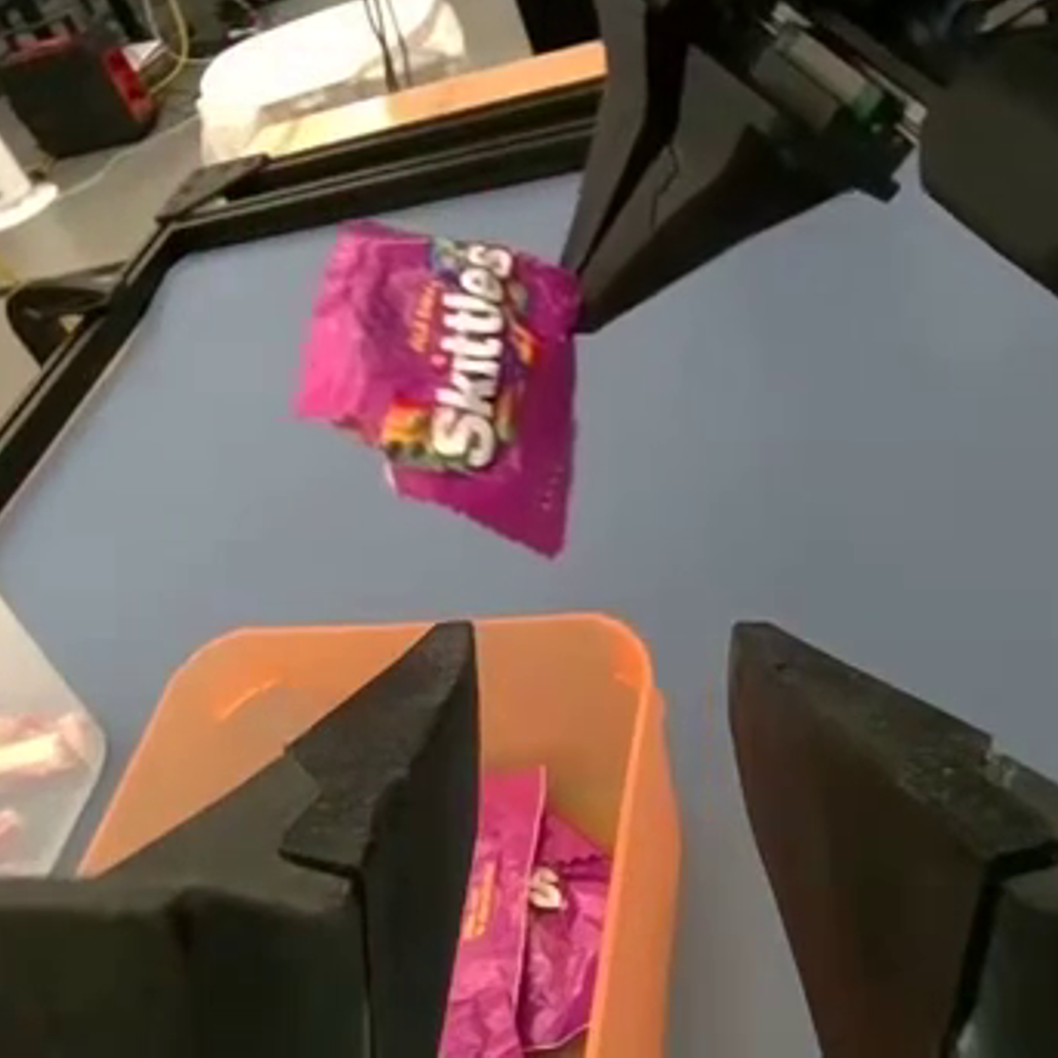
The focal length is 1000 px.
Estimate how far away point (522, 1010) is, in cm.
23.1
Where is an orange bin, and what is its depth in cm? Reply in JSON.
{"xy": [575, 707], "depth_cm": 24.4}
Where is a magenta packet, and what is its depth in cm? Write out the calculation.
Location: (436, 350)
Edge pixels: (303, 356), (573, 410)
Apparent size = sqrt((573 - 303)^2 + (410 - 356)^2) = 275 px
Real size: about 6.1 cm
Depth = focal length * real size / apparent size = 1000 * 6.1 / 275 = 22.2 cm
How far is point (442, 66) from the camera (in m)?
1.65
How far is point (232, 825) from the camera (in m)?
0.06
